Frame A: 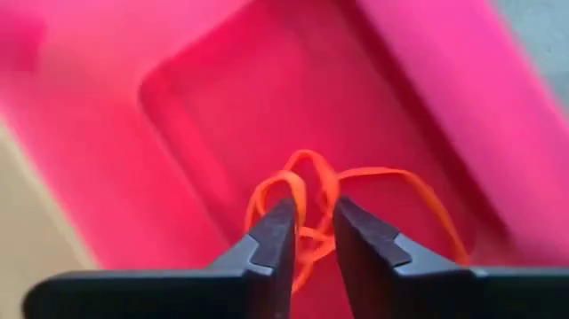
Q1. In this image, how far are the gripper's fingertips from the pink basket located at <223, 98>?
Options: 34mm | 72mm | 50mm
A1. 72mm

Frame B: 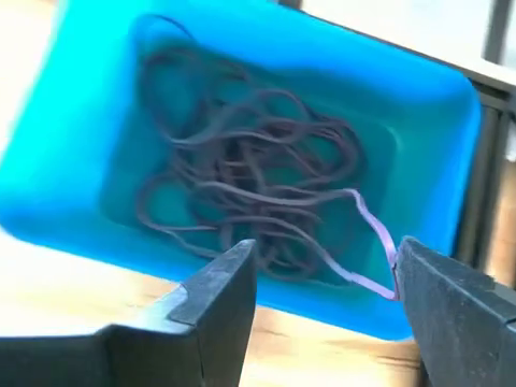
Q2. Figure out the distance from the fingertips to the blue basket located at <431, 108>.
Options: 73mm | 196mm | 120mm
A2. 120mm

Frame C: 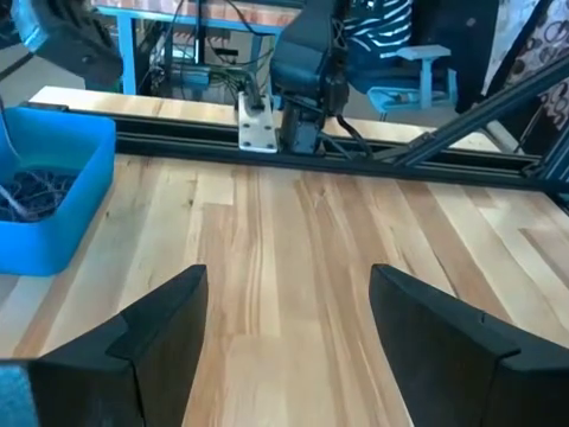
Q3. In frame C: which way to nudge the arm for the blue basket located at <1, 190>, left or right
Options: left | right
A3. left

